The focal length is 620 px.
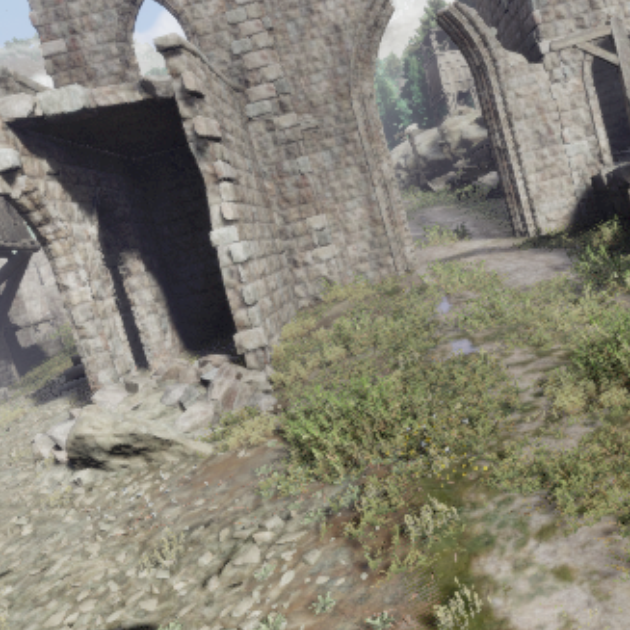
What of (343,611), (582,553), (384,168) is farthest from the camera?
(384,168)

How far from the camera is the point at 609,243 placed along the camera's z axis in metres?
13.6

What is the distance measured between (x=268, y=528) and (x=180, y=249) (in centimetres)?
1202

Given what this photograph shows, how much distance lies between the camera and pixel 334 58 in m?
16.7

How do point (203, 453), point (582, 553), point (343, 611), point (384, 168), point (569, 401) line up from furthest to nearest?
point (384, 168) → point (203, 453) → point (569, 401) → point (343, 611) → point (582, 553)

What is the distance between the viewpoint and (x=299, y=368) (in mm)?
11634

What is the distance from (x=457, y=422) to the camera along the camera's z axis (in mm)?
7152

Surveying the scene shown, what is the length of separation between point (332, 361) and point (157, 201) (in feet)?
29.3

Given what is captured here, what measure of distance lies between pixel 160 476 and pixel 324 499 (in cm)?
306

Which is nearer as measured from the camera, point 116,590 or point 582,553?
point 582,553

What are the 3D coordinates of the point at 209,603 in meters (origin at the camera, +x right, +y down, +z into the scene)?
(-0.87, 2.47, 5.67)

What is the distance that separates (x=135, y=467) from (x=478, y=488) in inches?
217

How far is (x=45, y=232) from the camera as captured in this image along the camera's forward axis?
40.7 ft

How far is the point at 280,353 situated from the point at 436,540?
24.7 ft

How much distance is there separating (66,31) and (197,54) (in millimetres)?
6086

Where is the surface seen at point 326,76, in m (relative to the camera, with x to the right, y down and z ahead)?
(0.37, -6.63, 16.74)

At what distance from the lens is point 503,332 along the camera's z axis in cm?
977

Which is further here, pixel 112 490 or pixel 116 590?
pixel 112 490

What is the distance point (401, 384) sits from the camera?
8.87m

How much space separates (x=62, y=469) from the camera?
33.8 feet

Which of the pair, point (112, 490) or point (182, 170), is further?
point (182, 170)

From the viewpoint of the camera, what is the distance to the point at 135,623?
583 cm

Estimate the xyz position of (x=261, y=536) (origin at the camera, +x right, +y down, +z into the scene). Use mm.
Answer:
(-490, 2176, 6401)
